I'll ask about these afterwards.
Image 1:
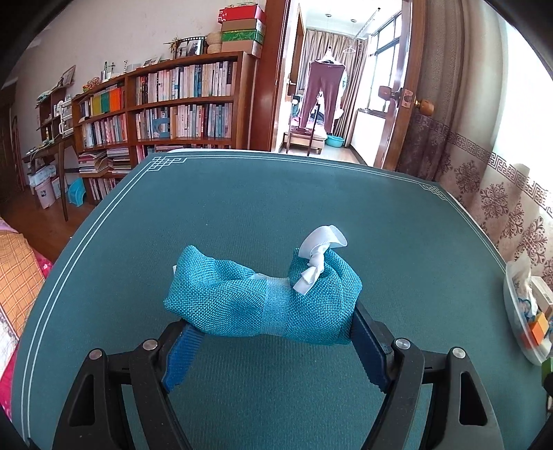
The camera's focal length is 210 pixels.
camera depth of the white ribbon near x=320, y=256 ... 10.4 cm
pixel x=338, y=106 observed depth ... 216.2 cm
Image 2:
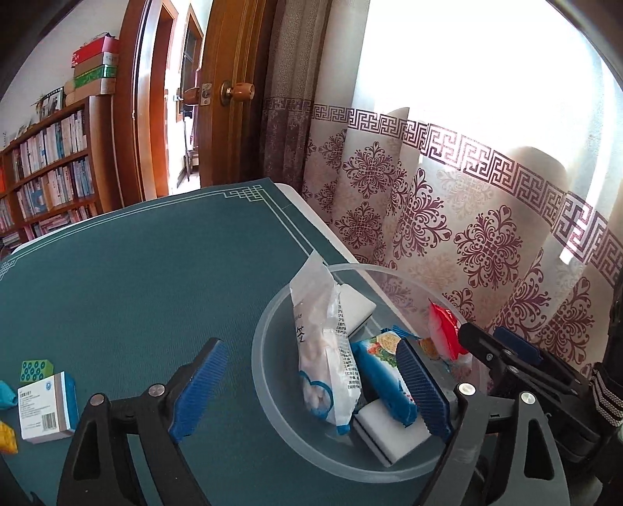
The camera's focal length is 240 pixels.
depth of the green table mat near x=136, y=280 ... 24.9 cm
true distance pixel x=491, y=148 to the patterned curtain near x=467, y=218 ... 11.0 cm
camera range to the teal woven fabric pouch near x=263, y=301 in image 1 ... 9.5 cm
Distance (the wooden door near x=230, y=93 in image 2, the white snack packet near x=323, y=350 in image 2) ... 59.9 cm
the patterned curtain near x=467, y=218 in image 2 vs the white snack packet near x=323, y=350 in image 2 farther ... the patterned curtain
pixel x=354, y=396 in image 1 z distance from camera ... 11.9 cm
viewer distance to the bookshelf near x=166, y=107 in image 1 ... 98.3 cm
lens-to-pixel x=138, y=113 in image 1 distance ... 100.1 cm
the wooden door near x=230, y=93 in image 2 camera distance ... 43.5 cm
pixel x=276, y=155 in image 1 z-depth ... 42.4 cm
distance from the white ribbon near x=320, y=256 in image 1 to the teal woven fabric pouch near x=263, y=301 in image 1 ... 3.6 cm
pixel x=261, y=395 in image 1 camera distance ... 11.8 cm
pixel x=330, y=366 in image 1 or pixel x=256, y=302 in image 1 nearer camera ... pixel x=256, y=302 in image 1
